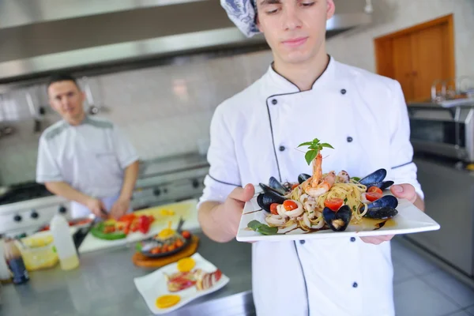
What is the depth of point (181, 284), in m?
1.081
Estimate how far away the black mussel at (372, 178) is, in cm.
78.9
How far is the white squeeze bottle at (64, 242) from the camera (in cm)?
128.6
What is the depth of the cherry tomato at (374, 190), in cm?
76.0
